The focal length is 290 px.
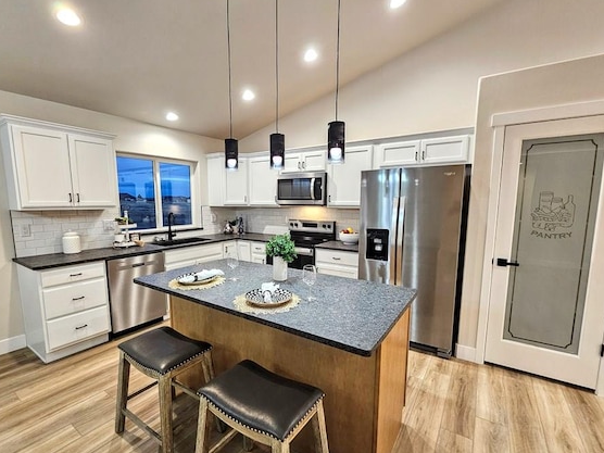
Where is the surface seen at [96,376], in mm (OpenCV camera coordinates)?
(-1812, 1319, 2471)

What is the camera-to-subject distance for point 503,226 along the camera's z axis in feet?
8.52

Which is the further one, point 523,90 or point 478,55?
point 478,55

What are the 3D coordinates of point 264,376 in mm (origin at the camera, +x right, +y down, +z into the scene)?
(-189, 747, 1423)

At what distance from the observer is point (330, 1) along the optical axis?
2564 mm

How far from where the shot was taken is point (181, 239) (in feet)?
14.1

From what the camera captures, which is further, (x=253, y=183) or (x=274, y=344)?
(x=253, y=183)

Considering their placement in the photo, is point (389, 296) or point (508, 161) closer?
point (389, 296)

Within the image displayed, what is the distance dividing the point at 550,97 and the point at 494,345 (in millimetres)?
2152

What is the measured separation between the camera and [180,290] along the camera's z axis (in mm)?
1804

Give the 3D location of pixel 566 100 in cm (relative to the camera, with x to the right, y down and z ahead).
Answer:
(205, -97, 232)

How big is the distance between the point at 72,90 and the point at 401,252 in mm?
3717

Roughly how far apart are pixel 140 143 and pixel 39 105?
105 cm

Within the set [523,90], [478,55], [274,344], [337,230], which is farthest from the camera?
[337,230]

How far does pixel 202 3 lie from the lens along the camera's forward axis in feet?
7.55

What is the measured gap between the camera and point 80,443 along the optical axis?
5.81ft

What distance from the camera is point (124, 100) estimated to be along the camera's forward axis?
3.24 m

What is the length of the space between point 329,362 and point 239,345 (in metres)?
0.64

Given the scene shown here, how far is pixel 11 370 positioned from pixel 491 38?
573 centimetres

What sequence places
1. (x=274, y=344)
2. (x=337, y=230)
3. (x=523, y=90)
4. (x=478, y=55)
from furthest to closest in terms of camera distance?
(x=337, y=230) > (x=478, y=55) > (x=523, y=90) > (x=274, y=344)

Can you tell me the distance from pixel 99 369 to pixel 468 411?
308 cm

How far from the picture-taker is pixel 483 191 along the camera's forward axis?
2.64 metres

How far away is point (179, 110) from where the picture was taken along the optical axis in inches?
146
